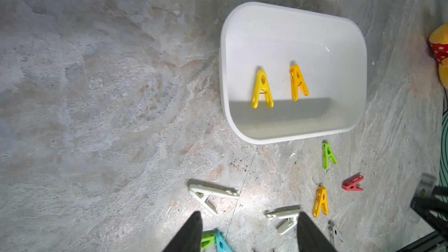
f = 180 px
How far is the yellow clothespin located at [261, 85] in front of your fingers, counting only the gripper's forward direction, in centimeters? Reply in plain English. The axial distance from the jaws to the yellow clothespin located at [261, 85] is 21.3 cm.
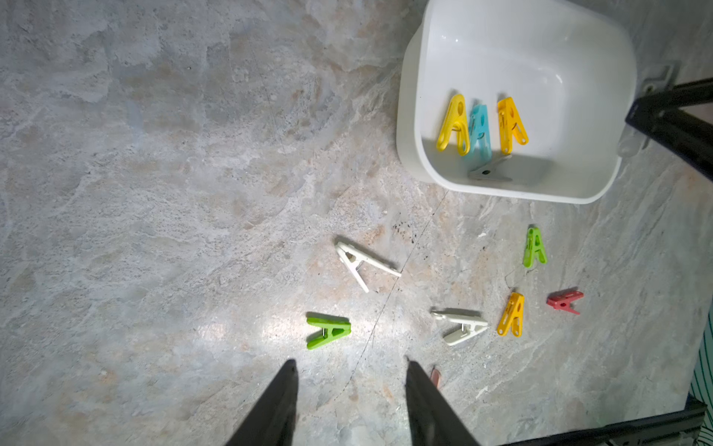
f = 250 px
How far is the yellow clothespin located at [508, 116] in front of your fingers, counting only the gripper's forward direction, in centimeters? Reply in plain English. The axial distance from the jaws to the yellow clothespin located at [508, 116] is 24.5 cm.
